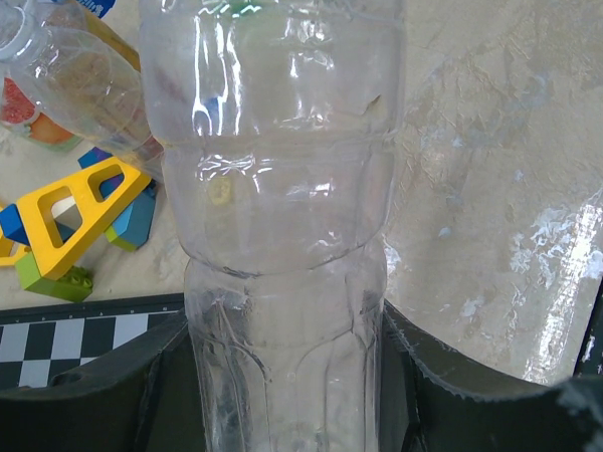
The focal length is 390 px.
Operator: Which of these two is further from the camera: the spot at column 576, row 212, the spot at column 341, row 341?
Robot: The spot at column 576, row 212
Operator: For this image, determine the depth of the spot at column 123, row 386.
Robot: 6.8 cm
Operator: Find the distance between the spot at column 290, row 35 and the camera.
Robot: 6.9 cm
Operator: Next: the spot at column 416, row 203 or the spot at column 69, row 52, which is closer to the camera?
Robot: The spot at column 69, row 52
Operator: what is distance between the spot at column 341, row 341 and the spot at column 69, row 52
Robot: 25.2 cm
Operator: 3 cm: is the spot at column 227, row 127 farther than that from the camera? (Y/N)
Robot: Y
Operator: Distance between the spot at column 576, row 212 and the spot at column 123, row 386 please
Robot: 30.8 cm
